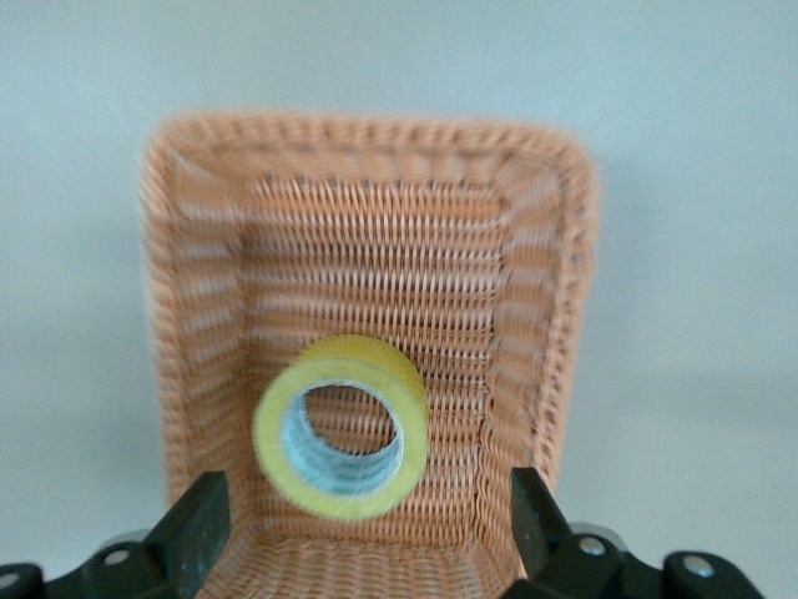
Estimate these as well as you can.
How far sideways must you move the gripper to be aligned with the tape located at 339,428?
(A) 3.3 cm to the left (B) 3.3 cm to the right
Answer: A
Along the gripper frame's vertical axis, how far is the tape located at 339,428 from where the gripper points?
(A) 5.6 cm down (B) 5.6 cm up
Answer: A
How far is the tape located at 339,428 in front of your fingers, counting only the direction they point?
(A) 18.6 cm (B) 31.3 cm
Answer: A
